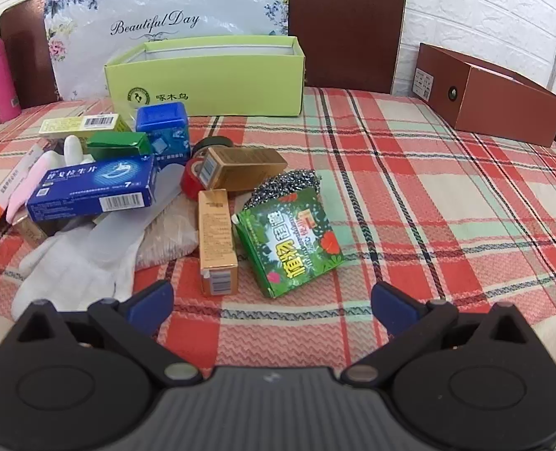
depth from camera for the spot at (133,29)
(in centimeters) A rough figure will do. 43 centimeters.
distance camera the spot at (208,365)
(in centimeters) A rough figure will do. 17 centimeters.
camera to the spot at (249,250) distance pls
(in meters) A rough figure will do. 0.20 meters.
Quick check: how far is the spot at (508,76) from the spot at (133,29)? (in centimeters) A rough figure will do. 79 centimeters.
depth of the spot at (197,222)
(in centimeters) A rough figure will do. 23 centimeters.
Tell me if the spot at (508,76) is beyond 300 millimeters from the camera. Yes.
